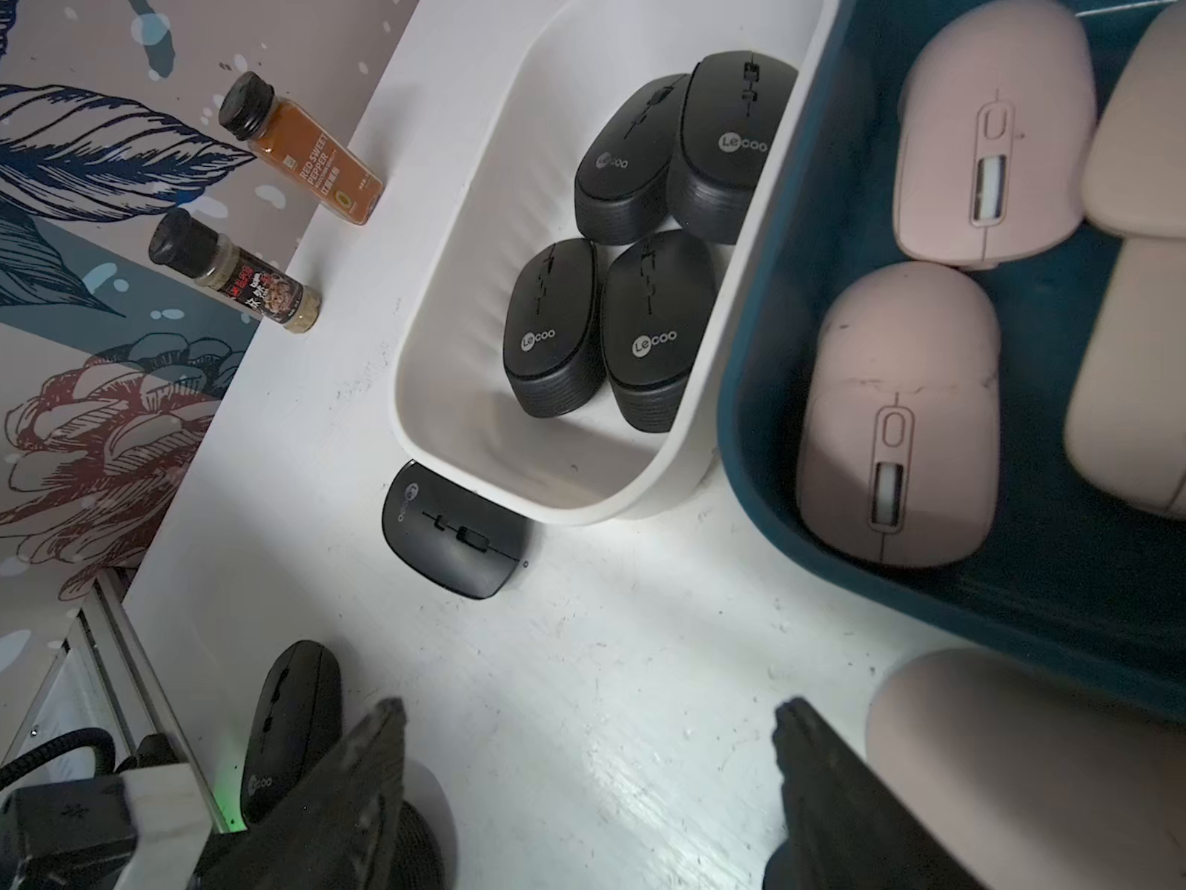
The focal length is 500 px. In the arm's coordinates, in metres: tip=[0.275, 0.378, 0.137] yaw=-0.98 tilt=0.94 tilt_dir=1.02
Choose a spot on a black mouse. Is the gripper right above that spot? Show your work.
Black mouse: at (740, 84)
Going straight down, the gripper lands at: (747, 684)
Error right in the image ≈ 0.032 m
Error up in the image ≈ 0.234 m
Image right, in the arm's axes = (cos(yaw), sin(yaw)) = (cos(-0.98), sin(-0.98)) = (0.557, -0.830)
Image up, in the arm's axes = (-sin(yaw), cos(yaw)) = (0.830, 0.557)
Move = error right × image right + error up × image up = 0.032 × (0.557, -0.830) + 0.234 × (0.830, 0.557) = (0.212, 0.104) m
Target = tip + move = (0.275, 0.378) + (0.212, 0.104) = (0.487, 0.482) m
Distance to move = √(0.212² + 0.104²) = 0.236 m
Lined up (within 0.02 m)? 0.236 ≥ 0.02, so no
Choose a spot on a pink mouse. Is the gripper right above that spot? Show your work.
Pink mouse: at (898, 465)
Going straight down, the gripper lands at: (747, 684)
Error right in the image ≈ 0.062 m
Error up in the image ≈ 0.064 m
Image right, in the arm's axes = (cos(yaw), sin(yaw)) = (cos(-0.98), sin(-0.98)) = (0.557, -0.830)
Image up, in the arm's axes = (-sin(yaw), cos(yaw)) = (0.830, 0.557)
Move = error right × image right + error up × image up = 0.062 × (0.557, -0.830) + 0.064 × (0.830, 0.557) = (0.088, -0.016) m
Target = tip + move = (0.275, 0.378) + (0.088, -0.016) = (0.363, 0.362) m
Distance to move = √(0.088² + (-0.016)²) = 0.089 m
Lined up (within 0.02 m)? 0.089 ≥ 0.02, so no
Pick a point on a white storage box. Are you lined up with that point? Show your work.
White storage box: at (572, 471)
Going straight down, the gripper lands at: (747, 684)
Error right in the image ≈ -0.078 m
Error up in the image ≈ 0.091 m
Image right, in the arm's axes = (cos(yaw), sin(yaw)) = (cos(-0.98), sin(-0.98)) = (0.557, -0.830)
Image up, in the arm's axes = (-sin(yaw), cos(yaw)) = (0.830, 0.557)
Move = error right × image right + error up × image up = -0.078 × (0.557, -0.830) + 0.091 × (0.830, 0.557) = (0.032, 0.115) m
Target = tip + move = (0.275, 0.378) + (0.032, 0.115) = (0.307, 0.493) m
Distance to move = √(0.032² + 0.115²) = 0.119 m
Lined up (within 0.02 m)? 0.119 ≥ 0.02, so no
